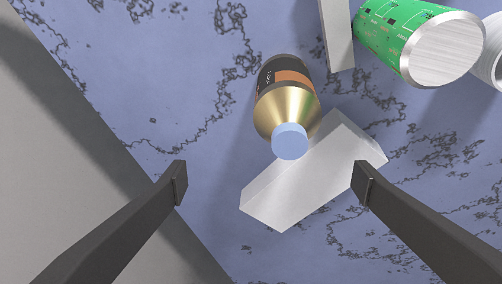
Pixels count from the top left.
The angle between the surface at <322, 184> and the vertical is 90 deg.
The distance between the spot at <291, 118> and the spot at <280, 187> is 185 mm.
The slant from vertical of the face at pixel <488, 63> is 1 deg.
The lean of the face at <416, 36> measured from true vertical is 46 deg.
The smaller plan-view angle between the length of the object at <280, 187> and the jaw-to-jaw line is 52 deg.
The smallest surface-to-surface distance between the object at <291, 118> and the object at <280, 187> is 46 mm.
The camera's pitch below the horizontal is 55 deg.
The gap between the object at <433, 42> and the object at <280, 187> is 84 mm.
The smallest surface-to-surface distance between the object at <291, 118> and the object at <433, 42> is 62 mm.
